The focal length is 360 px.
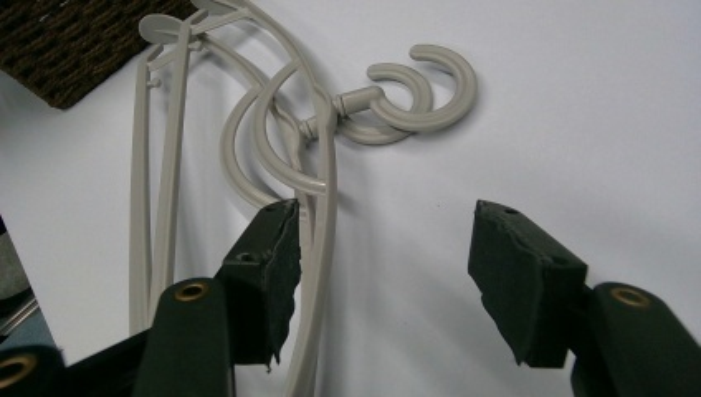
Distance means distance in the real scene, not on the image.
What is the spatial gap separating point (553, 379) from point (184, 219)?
0.211m

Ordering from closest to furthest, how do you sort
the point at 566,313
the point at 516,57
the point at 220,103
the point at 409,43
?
1. the point at 566,313
2. the point at 516,57
3. the point at 409,43
4. the point at 220,103

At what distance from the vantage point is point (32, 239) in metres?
0.257

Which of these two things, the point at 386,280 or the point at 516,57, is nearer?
the point at 386,280

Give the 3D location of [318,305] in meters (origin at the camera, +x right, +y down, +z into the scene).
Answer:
(-0.015, 0.050, 0.167)

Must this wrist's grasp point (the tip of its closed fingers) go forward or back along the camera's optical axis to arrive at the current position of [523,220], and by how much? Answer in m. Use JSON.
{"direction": "back", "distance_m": 0.025}

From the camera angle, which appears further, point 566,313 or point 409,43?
point 409,43

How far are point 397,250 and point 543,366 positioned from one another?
0.350 ft

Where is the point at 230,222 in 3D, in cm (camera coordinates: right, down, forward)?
(-7.2, 1.4, 21.6)

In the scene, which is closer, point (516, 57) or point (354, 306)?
point (354, 306)

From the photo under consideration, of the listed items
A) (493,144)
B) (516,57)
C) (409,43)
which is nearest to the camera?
(493,144)

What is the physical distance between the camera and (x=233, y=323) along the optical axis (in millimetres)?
72

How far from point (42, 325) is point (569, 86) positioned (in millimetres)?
338

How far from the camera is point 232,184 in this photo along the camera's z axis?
21.3 cm

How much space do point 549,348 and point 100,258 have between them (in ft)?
0.841

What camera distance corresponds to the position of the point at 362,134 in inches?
8.40

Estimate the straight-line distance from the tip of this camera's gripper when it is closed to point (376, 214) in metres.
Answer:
0.079

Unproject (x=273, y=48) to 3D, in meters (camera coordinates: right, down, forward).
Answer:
(-0.062, -0.122, 0.292)

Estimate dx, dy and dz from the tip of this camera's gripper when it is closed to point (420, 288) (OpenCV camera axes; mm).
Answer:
(24, 35, 54)

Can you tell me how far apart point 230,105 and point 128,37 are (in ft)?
0.498

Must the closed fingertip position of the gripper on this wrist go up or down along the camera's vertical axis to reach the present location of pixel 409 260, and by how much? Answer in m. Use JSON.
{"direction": "down", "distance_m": 0.024}

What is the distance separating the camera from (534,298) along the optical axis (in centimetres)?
7.1

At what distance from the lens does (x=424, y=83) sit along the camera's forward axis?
22.2cm

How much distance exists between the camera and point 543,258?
71 millimetres

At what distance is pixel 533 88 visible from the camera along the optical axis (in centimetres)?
20.3

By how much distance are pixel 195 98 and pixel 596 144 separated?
0.274 meters

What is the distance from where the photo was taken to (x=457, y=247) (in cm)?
17.1
